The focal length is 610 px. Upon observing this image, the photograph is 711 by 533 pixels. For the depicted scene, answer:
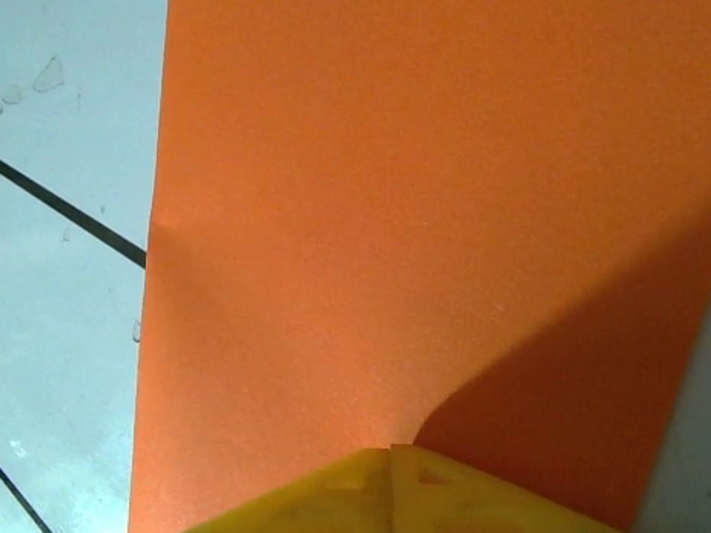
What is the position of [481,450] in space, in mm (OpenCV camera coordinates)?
(18, 26, 85)

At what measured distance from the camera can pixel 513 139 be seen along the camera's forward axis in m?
0.08

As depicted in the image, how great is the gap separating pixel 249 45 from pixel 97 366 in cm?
9.1

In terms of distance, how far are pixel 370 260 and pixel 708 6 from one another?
0.05m

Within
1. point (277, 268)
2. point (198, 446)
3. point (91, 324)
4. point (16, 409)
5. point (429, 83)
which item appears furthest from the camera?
point (16, 409)

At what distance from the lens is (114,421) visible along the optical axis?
14.9 cm

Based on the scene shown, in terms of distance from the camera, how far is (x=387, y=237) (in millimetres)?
90

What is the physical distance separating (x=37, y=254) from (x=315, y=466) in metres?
0.10

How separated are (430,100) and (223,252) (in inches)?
2.01

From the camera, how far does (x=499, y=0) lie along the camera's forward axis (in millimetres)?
74

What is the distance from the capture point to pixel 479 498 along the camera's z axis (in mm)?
73

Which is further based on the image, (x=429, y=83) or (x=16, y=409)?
(x=16, y=409)

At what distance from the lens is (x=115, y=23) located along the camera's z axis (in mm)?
127

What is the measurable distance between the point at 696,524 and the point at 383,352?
0.151ft

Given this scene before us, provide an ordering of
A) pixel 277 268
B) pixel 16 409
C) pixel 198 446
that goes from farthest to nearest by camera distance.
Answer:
pixel 16 409 > pixel 198 446 > pixel 277 268

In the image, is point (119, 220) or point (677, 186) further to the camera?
point (119, 220)

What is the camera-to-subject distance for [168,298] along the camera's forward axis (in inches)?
5.00

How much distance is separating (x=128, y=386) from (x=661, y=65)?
4.98 inches

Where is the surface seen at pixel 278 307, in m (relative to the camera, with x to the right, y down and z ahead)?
(-0.013, 0.007, 0.106)

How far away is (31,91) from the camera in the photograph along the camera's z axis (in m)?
0.15

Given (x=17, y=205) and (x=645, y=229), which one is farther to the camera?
(x=17, y=205)

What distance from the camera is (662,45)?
6.3cm

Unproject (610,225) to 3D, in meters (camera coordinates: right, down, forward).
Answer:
(0.030, -0.005, 0.069)
